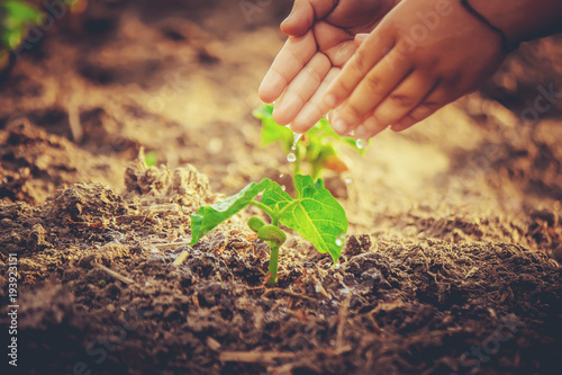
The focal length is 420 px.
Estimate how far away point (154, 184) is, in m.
0.370
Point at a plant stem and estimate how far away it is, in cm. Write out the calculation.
Location: (273, 262)
Edges: (272, 285), (273, 242)
Span in pixels = √((273 - 272)² + (285 - 242)²) = 43 px
True span ≈ 2.7 cm
Depth = focal length · true span / span in pixels = 420 · 2.7 / 43 = 26.4 cm
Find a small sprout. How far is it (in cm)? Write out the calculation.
Location: (283, 212)
Edges: (191, 215), (346, 219)
Span in pixels = √((346 - 191)² + (219 - 215)²) = 155 px
True span ≈ 9.7 cm
Depth = focal length · true span / span in pixels = 420 · 9.7 / 155 = 26.3 cm
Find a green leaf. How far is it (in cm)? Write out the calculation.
Location: (311, 214)
Edges: (272, 184), (342, 242)
Span in pixels = √((342 - 272)² + (242 - 184)²) = 91 px
True span ≈ 5.7 cm
Depth = focal length · true span / span in pixels = 420 · 5.7 / 91 = 26.3 cm
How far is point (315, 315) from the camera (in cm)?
25.5
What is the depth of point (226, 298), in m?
0.259
